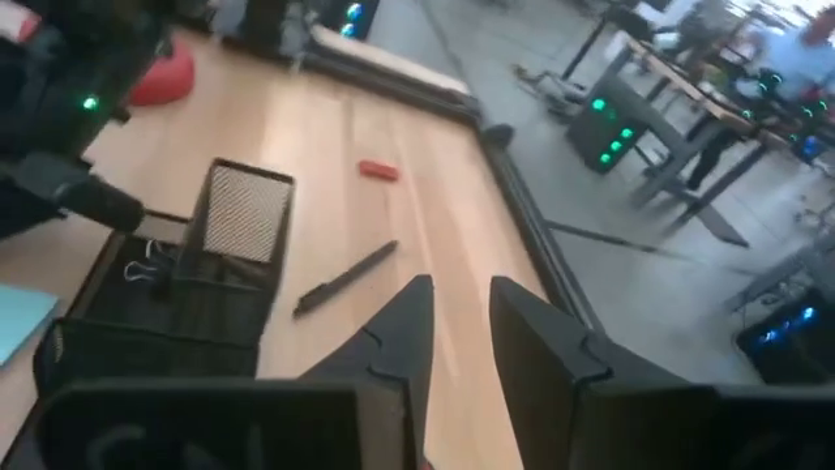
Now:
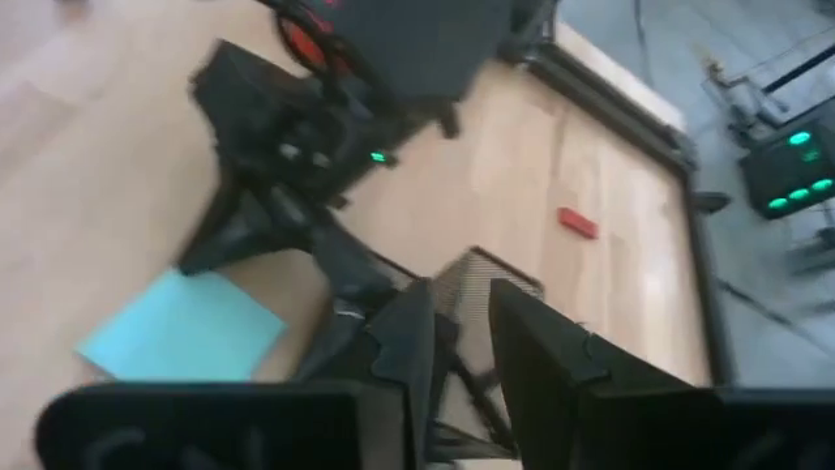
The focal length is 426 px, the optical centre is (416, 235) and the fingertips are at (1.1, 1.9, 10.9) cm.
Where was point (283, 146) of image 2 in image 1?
out of view
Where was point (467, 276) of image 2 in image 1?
[215, 187]
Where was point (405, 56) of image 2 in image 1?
out of view
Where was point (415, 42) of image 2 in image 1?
out of view
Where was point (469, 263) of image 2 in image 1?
[215, 176]
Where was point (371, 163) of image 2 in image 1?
[91, 117]
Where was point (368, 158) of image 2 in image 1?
[81, 109]
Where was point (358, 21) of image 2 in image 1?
out of view
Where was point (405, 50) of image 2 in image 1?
out of view
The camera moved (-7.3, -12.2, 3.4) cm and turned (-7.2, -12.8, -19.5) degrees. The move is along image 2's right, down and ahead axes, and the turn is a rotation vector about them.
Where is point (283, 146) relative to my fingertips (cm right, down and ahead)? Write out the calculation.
Same point in image 1: out of view, so can't triangulate
Depth ≈ 21.1 cm
Right of the camera = (x - centre x) × depth / focal length = (283 - 416) × 21.1 / 426 = -6.6 cm
Down from the camera = (y - centre y) × depth / focal length = (146 - 235) × 21.1 / 426 = -4.4 cm
Offset = (right, down, depth) - fingertips = (-6.6, -4.4, 21.1) - (1.1, 1.9, 10.9) = (-7.7, -6.3, 10.2) cm
Would closing now pinch that exact spot? no
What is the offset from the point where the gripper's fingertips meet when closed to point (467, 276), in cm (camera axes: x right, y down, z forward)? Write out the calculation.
Same point in image 1: (215, 187)
Lens distortion: small
With the camera's turn undone = (215, 187) rotated by (7.2, 12.8, 19.5) degrees = (351, 91)
Shift in y = 91 - 276 = -185 px
Pixels from centre = 91 - 235 = -144 px
Depth = (focal length × move down - pixels from centre × move ahead) / shift = (426 × (-12.2) - (-144) × 3.4) / (-185) = (-5197.2 - (-489.6)) / (-185) = -4707.6 / (-185) = 25.4 cm
Right of the camera = (x - centre x) × depth / focal length = (467 - 416) × 25.4 / 426 = 3.0 cm
Down from the camera = (y - centre y) × depth / focal length = (276 - 235) × 25.4 / 426 = 2.4 cm
Offset = (right, down, depth) - fingertips = (3.0, 2.4, 25.4) - (1.1, 1.9, 10.9) = (1.9, 0.5, 14.5) cm
Would closing now pinch that exact spot? no
